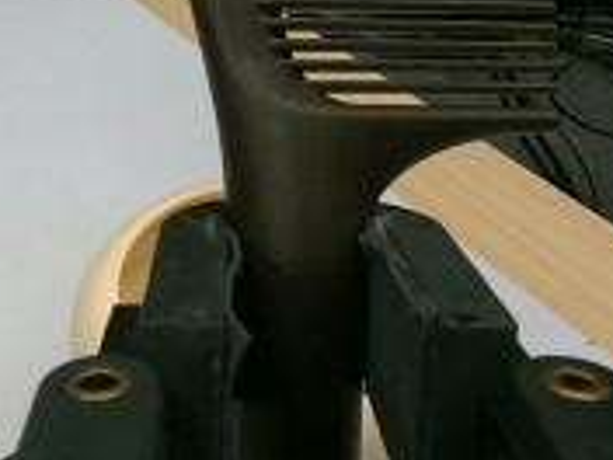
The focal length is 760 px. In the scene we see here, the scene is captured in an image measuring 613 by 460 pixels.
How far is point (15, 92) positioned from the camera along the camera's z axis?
407 millimetres

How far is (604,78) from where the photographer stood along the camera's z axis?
5.625ft

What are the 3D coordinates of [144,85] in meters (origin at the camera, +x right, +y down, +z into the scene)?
(-0.093, -0.083, 0.427)

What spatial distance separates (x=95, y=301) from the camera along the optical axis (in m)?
0.194

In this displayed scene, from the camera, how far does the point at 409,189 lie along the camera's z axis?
41.8 centimetres

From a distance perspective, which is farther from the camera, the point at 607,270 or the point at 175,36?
the point at 175,36

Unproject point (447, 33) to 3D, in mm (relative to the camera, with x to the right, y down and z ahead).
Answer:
(15, -22, 85)

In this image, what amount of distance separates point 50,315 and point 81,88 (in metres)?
0.162

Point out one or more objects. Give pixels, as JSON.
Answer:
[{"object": "handle", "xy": [297, 381]}]

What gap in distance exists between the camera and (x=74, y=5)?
477 millimetres

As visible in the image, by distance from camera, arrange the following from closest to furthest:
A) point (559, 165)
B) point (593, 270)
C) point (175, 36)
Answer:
1. point (593, 270)
2. point (175, 36)
3. point (559, 165)

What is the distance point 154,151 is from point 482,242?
6.87 inches

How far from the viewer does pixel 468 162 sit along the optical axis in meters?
0.443

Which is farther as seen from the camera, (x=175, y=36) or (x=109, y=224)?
(x=175, y=36)

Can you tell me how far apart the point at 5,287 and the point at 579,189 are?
1.287 m

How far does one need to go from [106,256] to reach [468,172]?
0.274 m

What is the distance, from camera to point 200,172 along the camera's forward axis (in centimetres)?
38.1

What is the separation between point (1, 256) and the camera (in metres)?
0.325
